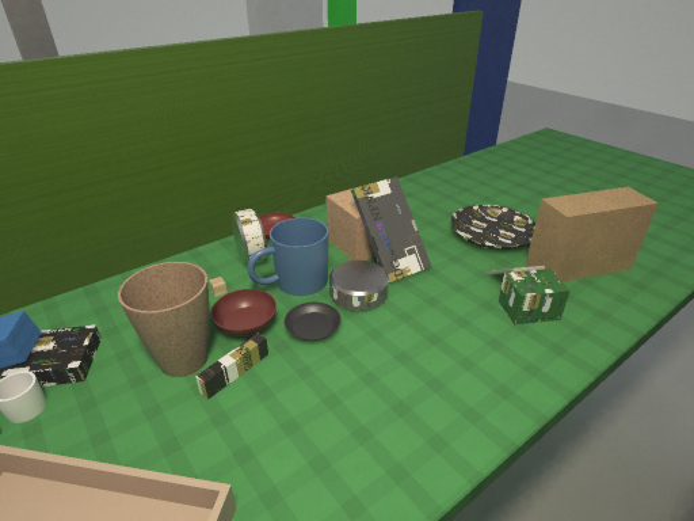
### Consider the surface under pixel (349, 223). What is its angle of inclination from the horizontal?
89 deg.

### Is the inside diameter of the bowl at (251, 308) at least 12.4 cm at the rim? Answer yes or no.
No.

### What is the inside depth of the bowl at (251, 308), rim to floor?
2.1 cm.

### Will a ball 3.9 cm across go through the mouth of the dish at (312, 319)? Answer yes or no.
Yes.

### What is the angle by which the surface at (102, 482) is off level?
89 deg.

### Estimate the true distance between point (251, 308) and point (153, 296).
13.5 cm.

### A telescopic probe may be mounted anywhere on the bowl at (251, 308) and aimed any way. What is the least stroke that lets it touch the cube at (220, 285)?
4.0 cm.

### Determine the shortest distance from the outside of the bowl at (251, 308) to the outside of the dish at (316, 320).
1.3 cm.

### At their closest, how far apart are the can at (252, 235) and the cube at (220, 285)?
4.7 cm.

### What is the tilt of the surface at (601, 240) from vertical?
0 deg.

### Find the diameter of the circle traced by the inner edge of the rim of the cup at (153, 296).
8.8 cm.

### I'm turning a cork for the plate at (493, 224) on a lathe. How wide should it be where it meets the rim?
14.3 cm.

